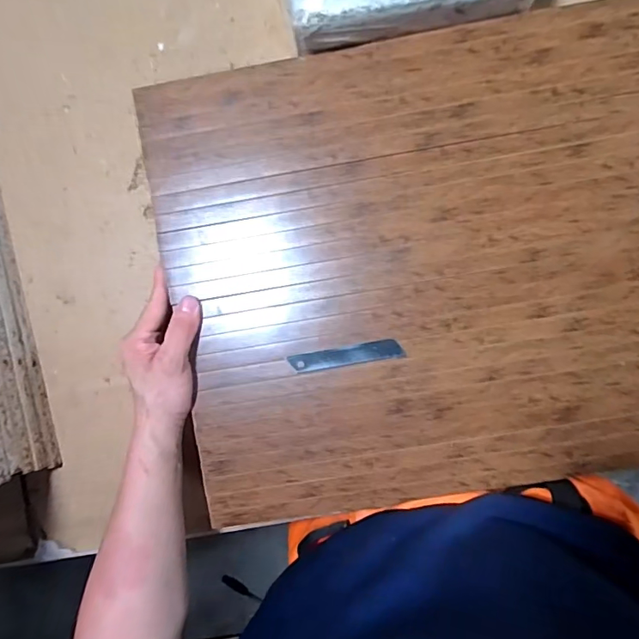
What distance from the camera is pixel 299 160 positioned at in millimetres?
425

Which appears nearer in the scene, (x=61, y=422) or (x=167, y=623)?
(x=167, y=623)

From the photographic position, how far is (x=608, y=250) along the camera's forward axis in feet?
1.333

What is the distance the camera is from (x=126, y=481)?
15.54 inches

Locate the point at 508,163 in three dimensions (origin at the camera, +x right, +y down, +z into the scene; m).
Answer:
(0.158, -0.129, 0.410)

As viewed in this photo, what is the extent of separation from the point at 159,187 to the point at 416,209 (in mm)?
221

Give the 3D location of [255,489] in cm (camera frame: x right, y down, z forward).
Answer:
(-5.6, 15.0, 41.4)

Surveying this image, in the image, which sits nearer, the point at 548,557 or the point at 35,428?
the point at 548,557

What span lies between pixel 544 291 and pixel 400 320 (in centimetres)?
12.4

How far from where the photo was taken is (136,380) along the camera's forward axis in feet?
1.336

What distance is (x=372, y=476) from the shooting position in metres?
0.414

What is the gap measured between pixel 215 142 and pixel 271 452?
0.273 metres

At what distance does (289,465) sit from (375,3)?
37.6 cm

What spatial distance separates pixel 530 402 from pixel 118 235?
0.419 metres

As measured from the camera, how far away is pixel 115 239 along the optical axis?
1.603ft

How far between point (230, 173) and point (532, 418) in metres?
0.337

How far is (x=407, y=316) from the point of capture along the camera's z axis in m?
0.415

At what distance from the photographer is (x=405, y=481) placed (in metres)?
0.412

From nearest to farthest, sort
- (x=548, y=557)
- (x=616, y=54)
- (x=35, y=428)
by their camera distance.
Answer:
(x=548, y=557)
(x=616, y=54)
(x=35, y=428)

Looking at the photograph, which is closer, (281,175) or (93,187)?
(281,175)

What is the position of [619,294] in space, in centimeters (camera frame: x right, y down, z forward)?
(25.4, -2.0, 40.6)

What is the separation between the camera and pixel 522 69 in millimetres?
412

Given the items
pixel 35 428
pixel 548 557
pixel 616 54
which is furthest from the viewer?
pixel 35 428
